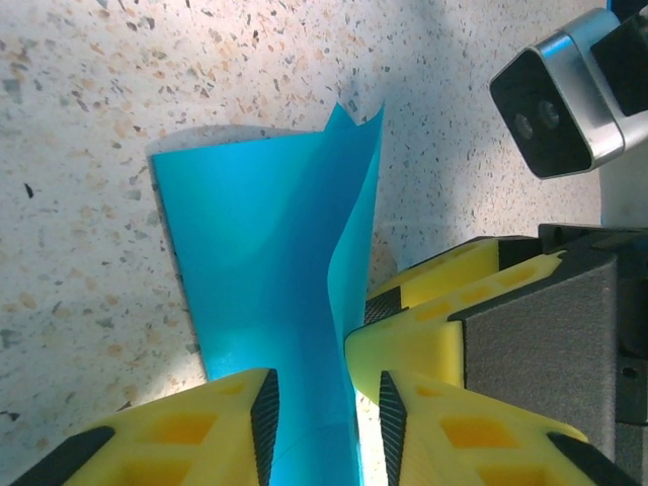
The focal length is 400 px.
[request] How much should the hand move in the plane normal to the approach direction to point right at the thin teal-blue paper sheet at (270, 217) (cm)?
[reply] Move the gripper 1.8 centimetres left and 2.6 centimetres up.
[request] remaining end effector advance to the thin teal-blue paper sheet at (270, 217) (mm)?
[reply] 40 millimetres in the pointing direction.
